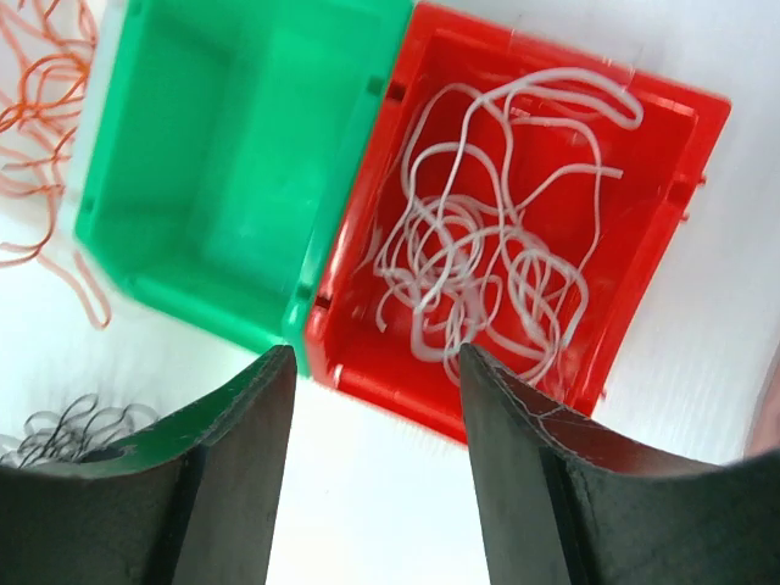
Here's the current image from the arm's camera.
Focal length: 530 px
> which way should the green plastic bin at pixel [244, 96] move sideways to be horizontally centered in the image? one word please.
right
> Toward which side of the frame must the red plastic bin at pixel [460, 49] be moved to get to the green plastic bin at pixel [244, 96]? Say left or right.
left
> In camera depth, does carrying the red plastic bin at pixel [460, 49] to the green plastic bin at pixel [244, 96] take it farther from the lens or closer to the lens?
farther
